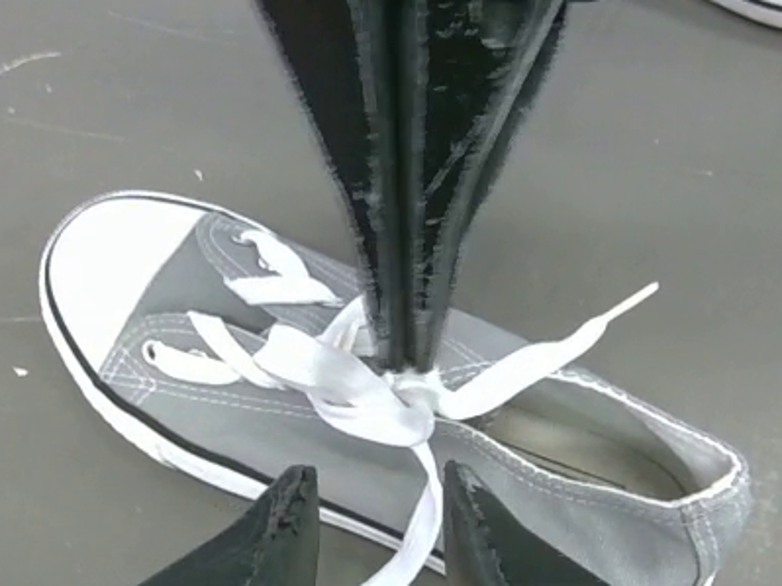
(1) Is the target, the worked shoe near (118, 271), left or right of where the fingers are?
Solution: left
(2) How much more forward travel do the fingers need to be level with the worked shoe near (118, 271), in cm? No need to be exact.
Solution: ~12 centimetres
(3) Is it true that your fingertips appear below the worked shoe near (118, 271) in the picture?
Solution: yes
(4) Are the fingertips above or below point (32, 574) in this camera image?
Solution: above
